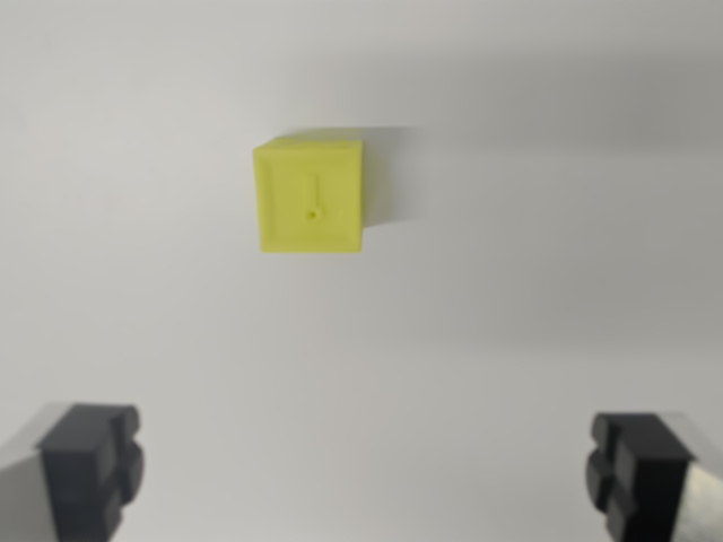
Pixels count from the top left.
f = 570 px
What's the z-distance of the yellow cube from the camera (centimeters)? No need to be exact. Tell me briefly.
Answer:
29 cm, roughly.
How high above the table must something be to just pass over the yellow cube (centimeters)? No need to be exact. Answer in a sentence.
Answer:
It reaches 5 cm.
